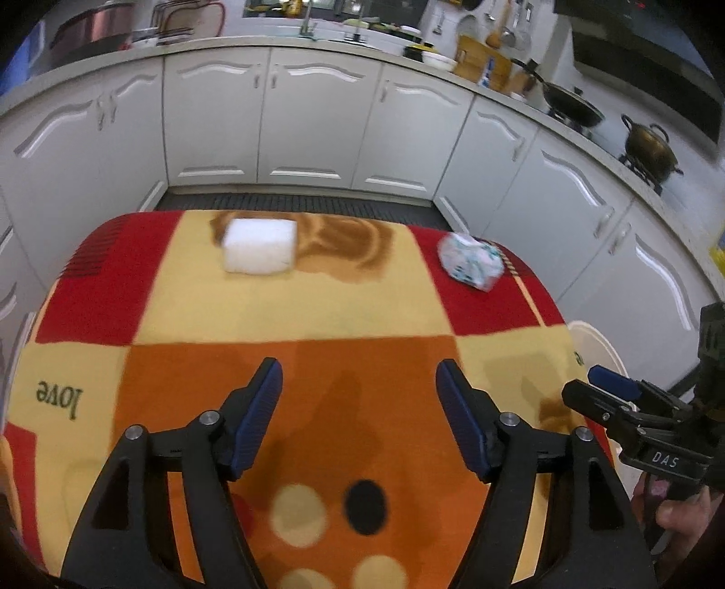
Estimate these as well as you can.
> The spot at pixel (357, 297) and the spot at pixel (356, 403): distance? Measure in metres. Number only.
0.089
> How far back from the lens is the spot at pixel (406, 489)? Measure in metres. Number only.
0.137
> I'm trying to figure out if the spot at pixel (313, 150) or the spot at pixel (357, 297) is closer to the camera. Which?
spot at pixel (357, 297)
> How far away from the viewer does the spot at pixel (356, 403) sit? Measure in metres. Number only.
0.169
> Estimate depth: the spot at pixel (155, 245). Measure in metres. Number only.
0.217
